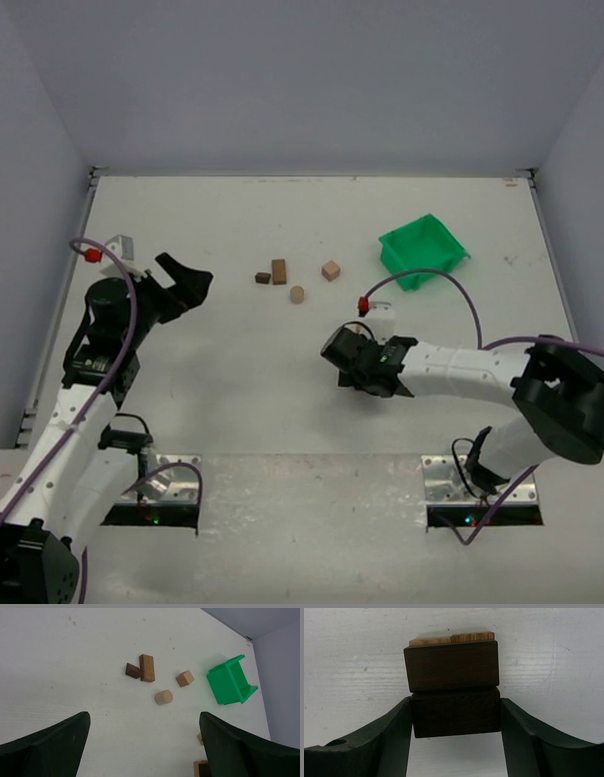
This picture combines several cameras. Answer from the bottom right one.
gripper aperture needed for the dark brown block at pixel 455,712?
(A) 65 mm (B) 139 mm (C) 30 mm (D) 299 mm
(C) 30 mm
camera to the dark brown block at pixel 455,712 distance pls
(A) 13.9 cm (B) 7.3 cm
(A) 13.9 cm
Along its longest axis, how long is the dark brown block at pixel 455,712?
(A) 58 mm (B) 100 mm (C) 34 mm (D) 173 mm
(A) 58 mm
